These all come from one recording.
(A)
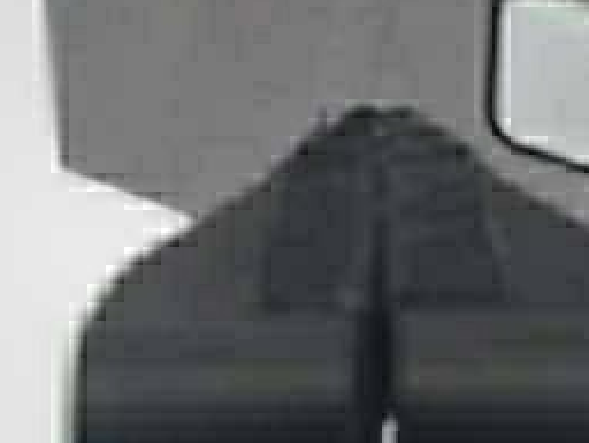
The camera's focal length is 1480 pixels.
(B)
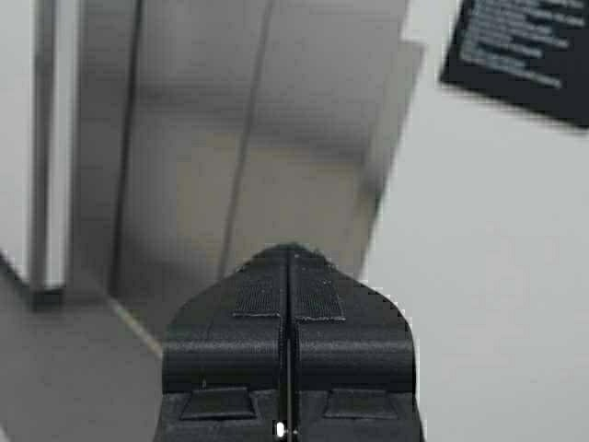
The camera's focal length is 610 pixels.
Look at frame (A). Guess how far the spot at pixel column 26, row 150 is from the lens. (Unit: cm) Approx. 29.9cm
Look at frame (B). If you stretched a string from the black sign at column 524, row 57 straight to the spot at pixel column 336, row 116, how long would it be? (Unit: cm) Approx. 51.5cm
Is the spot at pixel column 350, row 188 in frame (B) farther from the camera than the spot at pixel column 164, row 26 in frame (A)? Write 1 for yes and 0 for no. 1
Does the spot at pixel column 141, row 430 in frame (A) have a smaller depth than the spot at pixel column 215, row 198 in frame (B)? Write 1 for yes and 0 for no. 1
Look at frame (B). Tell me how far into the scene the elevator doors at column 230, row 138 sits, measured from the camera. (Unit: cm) Approx. 139.3cm
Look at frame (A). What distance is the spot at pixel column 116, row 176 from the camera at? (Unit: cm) Approx. 28.5cm
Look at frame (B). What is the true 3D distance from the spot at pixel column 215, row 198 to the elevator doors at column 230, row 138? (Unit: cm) Approx. 15.7cm
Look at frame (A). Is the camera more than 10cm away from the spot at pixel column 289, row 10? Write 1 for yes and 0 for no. 1
